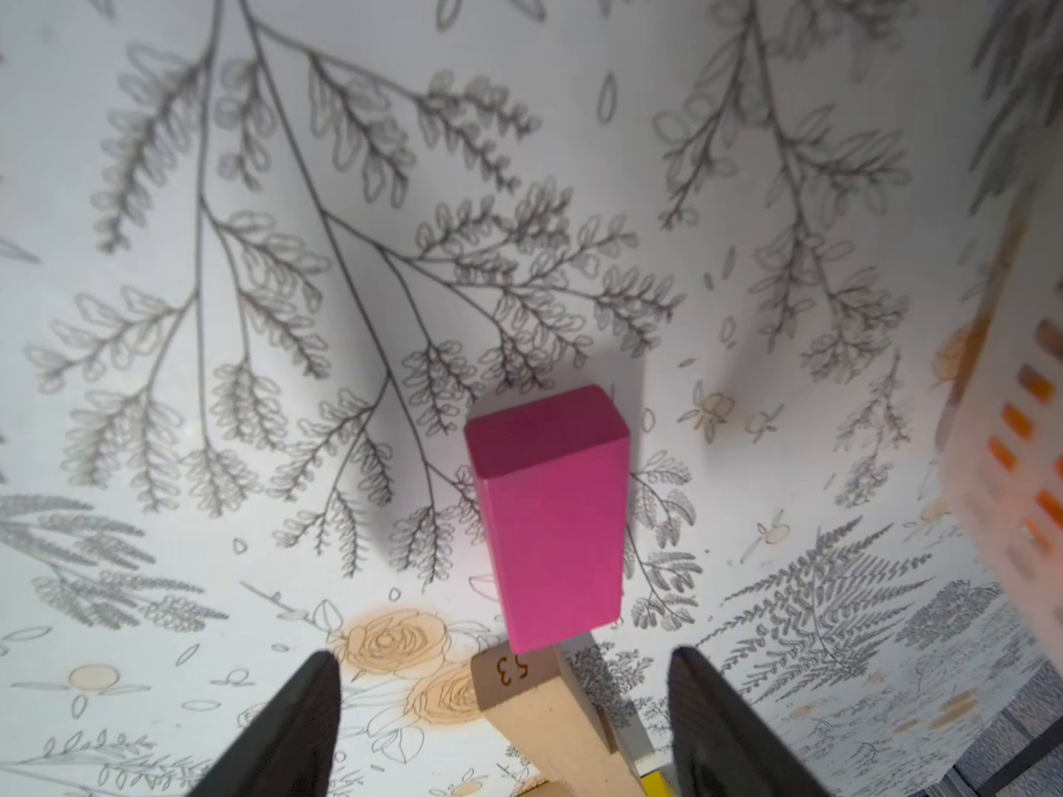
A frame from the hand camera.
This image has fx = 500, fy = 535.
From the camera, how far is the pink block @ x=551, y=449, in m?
0.087 metres.
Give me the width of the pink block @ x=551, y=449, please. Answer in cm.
2.8 centimetres or so.
